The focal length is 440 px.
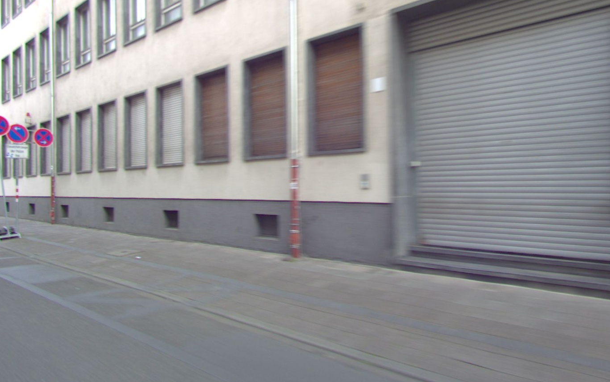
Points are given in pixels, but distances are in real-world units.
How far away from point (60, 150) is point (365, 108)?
549 inches

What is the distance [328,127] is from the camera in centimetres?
780

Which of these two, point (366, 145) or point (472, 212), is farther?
point (366, 145)

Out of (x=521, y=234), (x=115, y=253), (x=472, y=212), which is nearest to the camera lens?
(x=521, y=234)

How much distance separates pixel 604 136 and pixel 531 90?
3.45 ft

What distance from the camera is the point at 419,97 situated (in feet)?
22.1

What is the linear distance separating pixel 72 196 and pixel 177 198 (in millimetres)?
6799

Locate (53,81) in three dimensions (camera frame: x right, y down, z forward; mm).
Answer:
(-9223, -3932, 16934)

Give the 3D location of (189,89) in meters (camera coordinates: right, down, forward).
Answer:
(-2.70, -2.33, 10.61)

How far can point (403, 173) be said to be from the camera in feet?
22.3

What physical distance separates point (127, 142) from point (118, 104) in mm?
1158

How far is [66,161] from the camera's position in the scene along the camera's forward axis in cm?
1658

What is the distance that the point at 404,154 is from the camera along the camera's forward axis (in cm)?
669

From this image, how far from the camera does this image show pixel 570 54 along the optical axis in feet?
17.3

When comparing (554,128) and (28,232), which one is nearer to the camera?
(554,128)

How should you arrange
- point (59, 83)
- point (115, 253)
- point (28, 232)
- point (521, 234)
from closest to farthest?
1. point (521, 234)
2. point (115, 253)
3. point (28, 232)
4. point (59, 83)

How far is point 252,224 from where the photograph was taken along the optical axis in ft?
29.7

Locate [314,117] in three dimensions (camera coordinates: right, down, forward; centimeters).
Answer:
(18, -129, 796)

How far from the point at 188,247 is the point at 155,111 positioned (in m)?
3.71

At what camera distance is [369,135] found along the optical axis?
699 cm

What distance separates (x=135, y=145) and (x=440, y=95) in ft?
30.3

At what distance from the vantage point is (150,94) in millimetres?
11872
